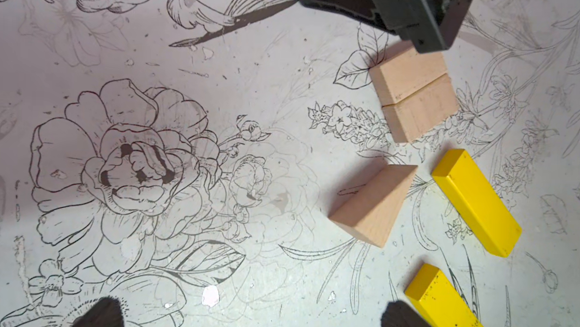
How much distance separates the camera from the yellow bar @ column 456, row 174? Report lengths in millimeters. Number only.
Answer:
246
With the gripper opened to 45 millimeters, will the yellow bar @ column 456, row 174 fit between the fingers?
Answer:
Yes
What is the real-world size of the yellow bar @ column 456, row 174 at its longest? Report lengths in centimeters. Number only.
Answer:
9.6
